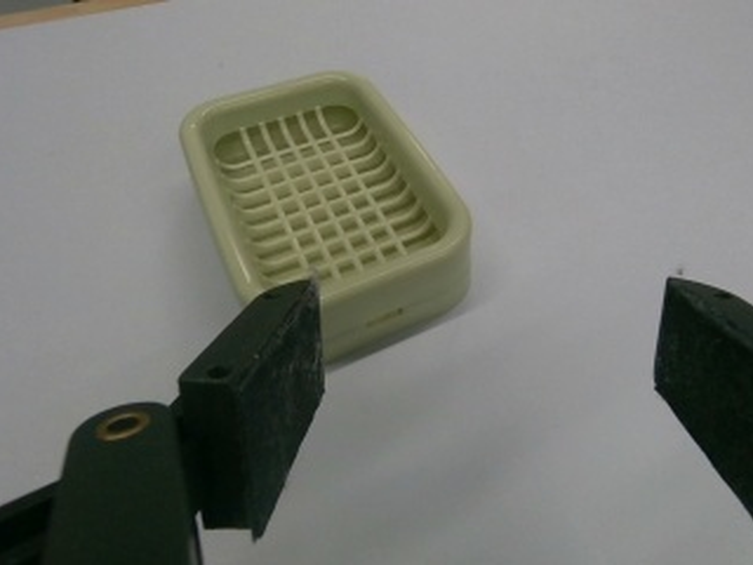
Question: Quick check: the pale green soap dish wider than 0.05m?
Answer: yes

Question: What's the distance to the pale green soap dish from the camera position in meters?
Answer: approx. 0.203m

